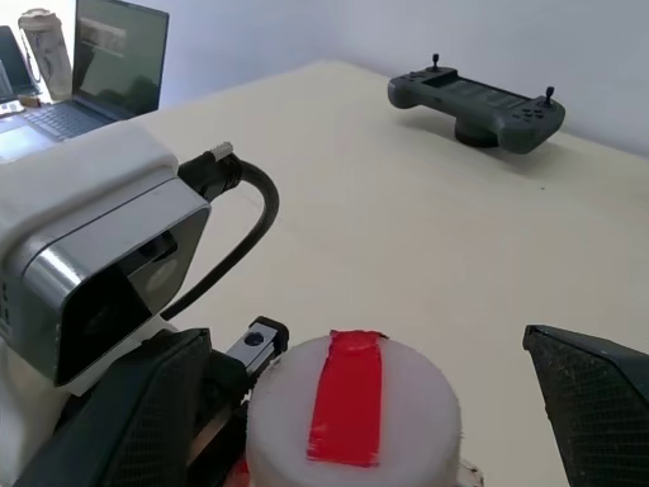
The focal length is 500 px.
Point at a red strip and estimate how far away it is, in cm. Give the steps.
Location: (345, 426)
Edges: (317, 393), (380, 400)
Span in the image = sqrt((380 - 317)^2 + (400 - 393)^2) = 63 px
Physical span: about 1.2 cm
Depth = focal length * physical span / span in the image = 500 * 1.2 / 63 = 9.5 cm
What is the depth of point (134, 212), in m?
0.101
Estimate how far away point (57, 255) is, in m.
0.091
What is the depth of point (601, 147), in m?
0.583
